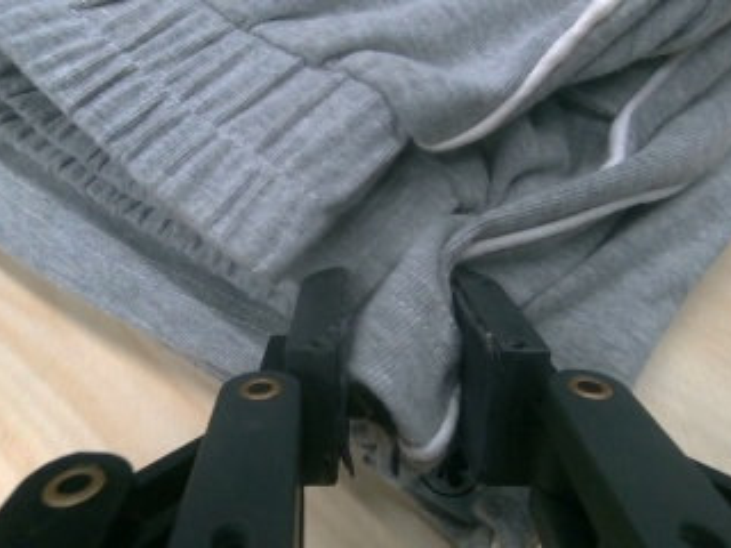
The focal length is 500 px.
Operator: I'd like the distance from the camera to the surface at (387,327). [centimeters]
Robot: Approx. 8.4 cm
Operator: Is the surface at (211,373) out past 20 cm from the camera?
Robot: No
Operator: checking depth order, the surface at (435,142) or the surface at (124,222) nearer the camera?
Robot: The surface at (435,142)
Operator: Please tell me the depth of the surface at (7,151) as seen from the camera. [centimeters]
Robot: Approx. 15.2 cm
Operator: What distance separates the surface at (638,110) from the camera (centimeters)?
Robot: Approx. 12.7 cm
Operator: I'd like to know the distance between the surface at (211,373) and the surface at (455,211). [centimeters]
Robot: Approx. 6.8 cm
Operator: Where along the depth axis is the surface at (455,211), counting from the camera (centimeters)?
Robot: Approx. 12.1 cm
